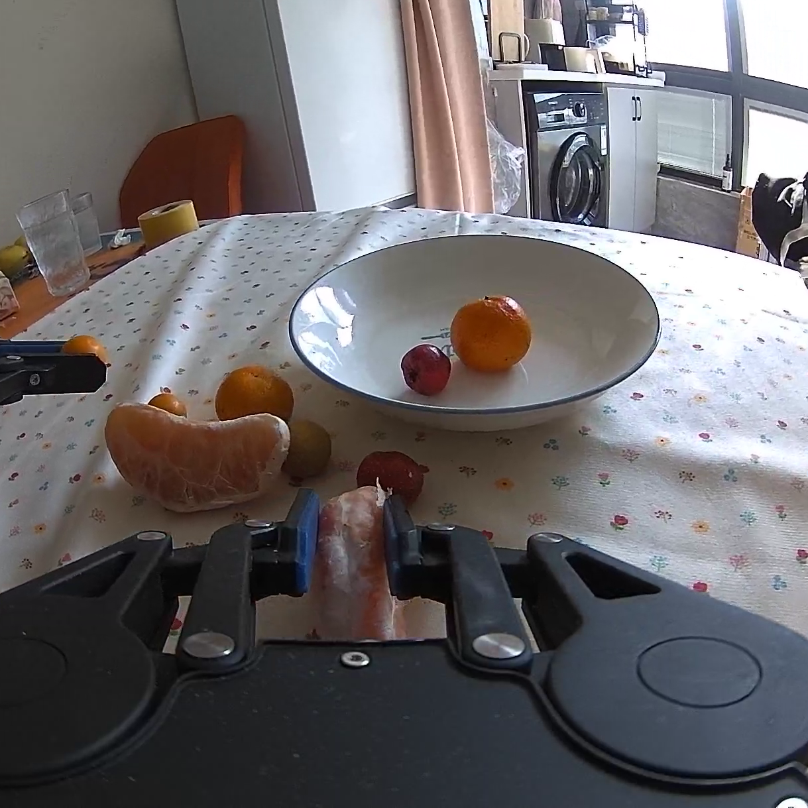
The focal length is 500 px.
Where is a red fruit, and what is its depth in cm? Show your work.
Pixel: (389, 468)
Opposite edges: (361, 462), (423, 486)
Size in the image = sqrt((423 - 361)^2 + (486 - 462)^2) = 66 px
Actual size: about 2.7 cm
Depth = focal length * actual size / size in the image = 500 * 2.7 / 66 = 20.5 cm
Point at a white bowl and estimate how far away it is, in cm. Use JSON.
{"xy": [592, 277], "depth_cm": 28.6}
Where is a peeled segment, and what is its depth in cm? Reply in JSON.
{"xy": [353, 557], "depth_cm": 11.7}
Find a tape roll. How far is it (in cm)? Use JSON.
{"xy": [167, 222], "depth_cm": 59.3}
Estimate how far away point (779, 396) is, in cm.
20.3
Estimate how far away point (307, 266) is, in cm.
44.9
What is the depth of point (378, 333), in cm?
30.7
